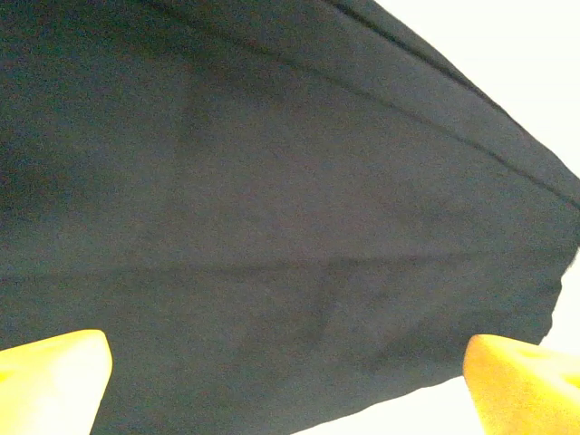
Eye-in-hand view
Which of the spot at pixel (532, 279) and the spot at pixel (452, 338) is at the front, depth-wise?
The spot at pixel (452, 338)
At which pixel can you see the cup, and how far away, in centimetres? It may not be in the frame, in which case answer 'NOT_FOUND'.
NOT_FOUND
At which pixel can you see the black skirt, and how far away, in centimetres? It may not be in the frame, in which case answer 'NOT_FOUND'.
(271, 198), 17.9 centimetres
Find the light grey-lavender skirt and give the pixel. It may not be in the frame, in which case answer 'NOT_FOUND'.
NOT_FOUND
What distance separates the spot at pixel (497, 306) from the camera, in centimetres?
Approximately 31.4 centimetres
